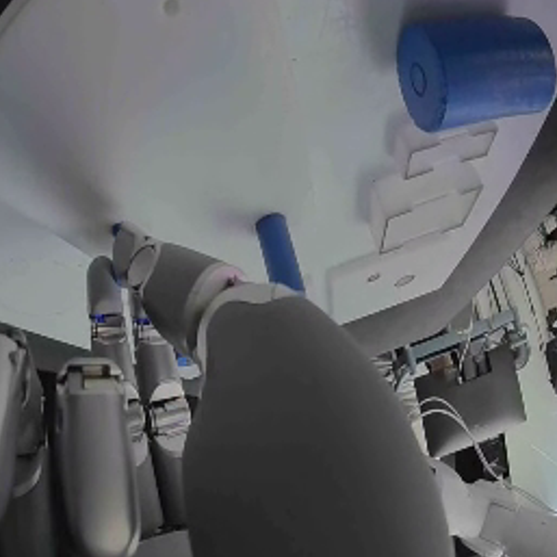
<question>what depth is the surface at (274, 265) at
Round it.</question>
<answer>The distance between the lens and the surface at (274, 265) is 0.14 metres.</answer>
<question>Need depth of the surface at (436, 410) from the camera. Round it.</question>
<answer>From where the picture was taken, the surface at (436, 410) is about 1.28 metres away.</answer>
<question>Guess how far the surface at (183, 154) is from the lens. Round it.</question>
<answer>The camera sees the surface at (183, 154) at a depth of 0.11 metres.</answer>
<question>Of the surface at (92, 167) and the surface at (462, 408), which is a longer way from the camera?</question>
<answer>Of the surface at (92, 167) and the surface at (462, 408), the one farther from the camera is the surface at (462, 408).</answer>
